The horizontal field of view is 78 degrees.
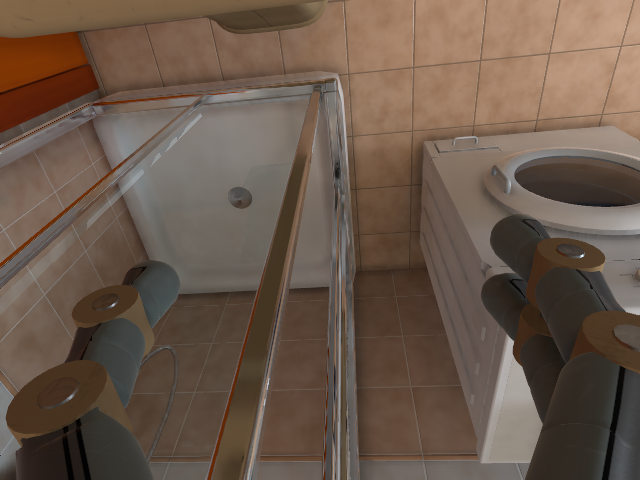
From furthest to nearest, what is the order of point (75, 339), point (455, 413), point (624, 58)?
point (624, 58), point (455, 413), point (75, 339)

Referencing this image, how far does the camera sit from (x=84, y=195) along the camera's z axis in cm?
62.0

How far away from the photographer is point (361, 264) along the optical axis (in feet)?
5.414

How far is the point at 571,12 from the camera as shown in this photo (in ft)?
3.702

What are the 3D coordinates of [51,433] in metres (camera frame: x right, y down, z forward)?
(-0.045, 0.033, 0.067)

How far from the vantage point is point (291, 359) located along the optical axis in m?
1.312

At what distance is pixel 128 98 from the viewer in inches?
47.97

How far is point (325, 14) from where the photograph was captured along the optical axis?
116.0 centimetres

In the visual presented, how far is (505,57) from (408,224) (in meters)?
0.633

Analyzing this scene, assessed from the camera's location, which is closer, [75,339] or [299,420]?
[75,339]

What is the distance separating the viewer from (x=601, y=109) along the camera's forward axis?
1.268m

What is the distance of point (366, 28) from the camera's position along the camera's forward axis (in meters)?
1.175

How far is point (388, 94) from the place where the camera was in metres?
1.274

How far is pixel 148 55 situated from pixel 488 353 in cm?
126.6

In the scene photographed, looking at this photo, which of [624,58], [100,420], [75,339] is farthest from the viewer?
[624,58]

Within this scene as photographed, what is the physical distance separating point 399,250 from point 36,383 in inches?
61.87

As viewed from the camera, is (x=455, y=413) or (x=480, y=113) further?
(x=480, y=113)

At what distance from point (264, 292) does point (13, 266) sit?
32.8 cm

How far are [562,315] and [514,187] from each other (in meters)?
0.951

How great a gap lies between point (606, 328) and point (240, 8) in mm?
308

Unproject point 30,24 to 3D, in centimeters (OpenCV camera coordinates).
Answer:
(-21.3, -15.9, 29.3)

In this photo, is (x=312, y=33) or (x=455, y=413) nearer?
(x=455, y=413)

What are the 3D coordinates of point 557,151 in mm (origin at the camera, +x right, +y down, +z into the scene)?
(639, -238, 1071)
